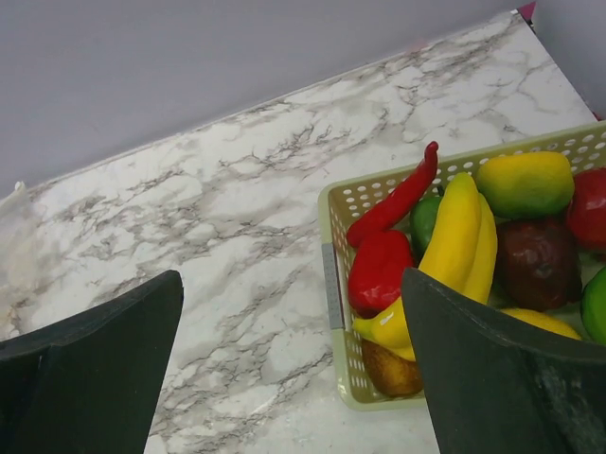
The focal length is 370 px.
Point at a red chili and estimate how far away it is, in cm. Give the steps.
Pixel: (400, 197)
Opposite edges: (391, 192), (410, 209)
Size in pixels = √((410 - 391)² + (209 - 192)²) = 25 px
True size ≈ 2.5 cm
Depth = focal length × true size / size in pixels = 370 × 2.5 / 25 = 37.0 cm
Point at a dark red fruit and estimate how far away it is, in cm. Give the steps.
Pixel: (535, 260)
Opposite edges: (531, 220), (542, 312)
Size in pixels = √((542 - 531)² + (312 - 220)²) = 93 px
True size ≈ 7.8 cm
Depth = focal length × true size / size in pixels = 370 × 7.8 / 93 = 31.0 cm
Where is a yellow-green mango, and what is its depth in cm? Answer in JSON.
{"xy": [525, 183], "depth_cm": 29.6}
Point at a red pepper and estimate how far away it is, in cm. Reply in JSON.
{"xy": [379, 270], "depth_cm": 34.2}
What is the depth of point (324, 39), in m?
0.514
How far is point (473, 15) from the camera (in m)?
0.518
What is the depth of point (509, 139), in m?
0.430
